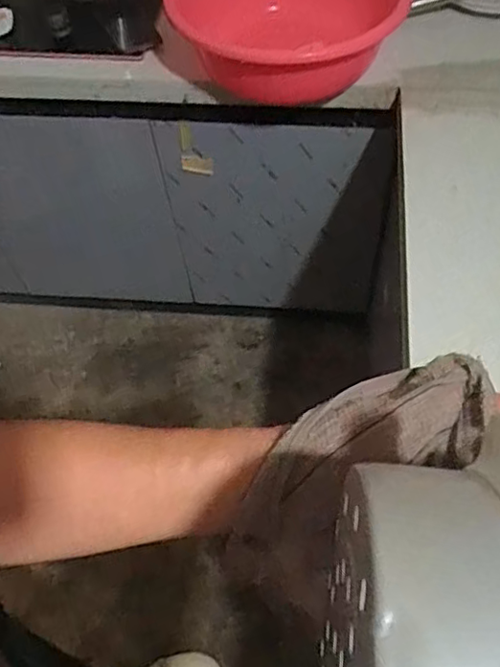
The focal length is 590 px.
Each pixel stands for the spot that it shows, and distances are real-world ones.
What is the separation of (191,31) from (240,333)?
31.49 inches

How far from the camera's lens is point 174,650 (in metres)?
1.199

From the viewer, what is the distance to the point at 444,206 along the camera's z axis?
0.773 m

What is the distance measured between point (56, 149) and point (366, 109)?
0.596m

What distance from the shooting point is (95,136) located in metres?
1.105

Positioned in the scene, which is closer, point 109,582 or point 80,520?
point 80,520

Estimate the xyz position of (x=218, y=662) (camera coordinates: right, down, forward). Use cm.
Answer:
(-6.1, 65.1, 116.5)

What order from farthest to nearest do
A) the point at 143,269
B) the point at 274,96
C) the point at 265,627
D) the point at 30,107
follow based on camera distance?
the point at 143,269, the point at 265,627, the point at 30,107, the point at 274,96

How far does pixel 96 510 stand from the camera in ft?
1.145

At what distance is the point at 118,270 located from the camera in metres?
1.485

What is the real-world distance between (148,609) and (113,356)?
0.648 meters

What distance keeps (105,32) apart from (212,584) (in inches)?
45.42

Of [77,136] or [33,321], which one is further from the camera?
[33,321]

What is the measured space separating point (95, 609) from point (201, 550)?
25.1 cm

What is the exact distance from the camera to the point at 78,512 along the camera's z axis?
1.139ft

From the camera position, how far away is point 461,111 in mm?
895

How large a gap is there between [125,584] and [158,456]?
1.072 meters

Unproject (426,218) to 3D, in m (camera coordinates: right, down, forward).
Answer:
(0.228, -0.148, 0.756)

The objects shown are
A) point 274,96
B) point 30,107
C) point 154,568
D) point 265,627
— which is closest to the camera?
point 274,96

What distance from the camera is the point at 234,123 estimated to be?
1.021 metres

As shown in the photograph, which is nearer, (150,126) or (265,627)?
(150,126)

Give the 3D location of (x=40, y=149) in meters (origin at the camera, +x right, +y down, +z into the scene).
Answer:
(-0.402, -0.355, 1.160)

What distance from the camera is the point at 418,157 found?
83.4 cm
